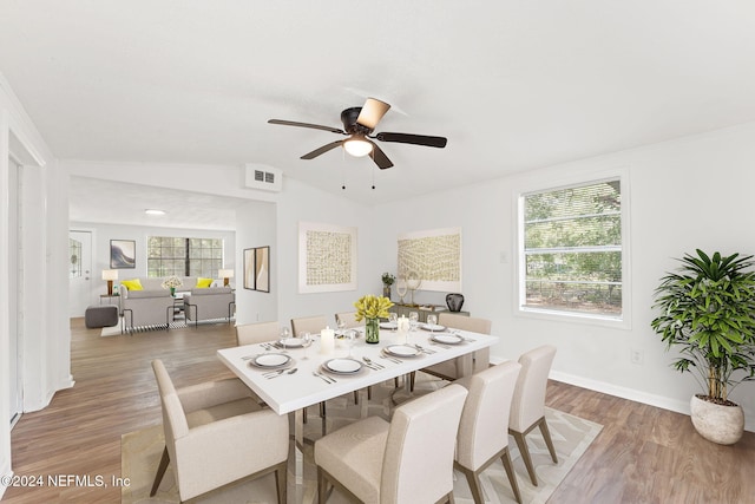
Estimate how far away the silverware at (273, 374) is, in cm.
182.1
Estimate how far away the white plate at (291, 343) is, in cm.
235.1
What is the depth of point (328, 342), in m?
2.193
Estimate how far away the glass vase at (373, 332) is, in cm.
242.6
